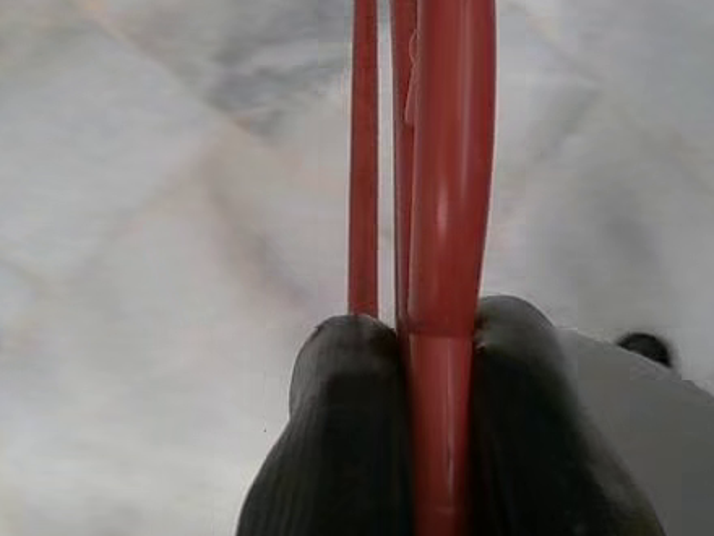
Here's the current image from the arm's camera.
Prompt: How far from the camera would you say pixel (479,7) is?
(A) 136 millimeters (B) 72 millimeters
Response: (B)

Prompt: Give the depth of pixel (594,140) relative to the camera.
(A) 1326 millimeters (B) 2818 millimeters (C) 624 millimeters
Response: (C)

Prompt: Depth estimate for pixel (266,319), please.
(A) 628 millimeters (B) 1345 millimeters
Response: (A)

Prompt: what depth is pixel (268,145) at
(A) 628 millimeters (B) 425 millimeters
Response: (A)

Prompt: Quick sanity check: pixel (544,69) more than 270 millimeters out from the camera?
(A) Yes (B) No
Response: (A)

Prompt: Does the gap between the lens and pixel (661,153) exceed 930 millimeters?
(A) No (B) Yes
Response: (A)

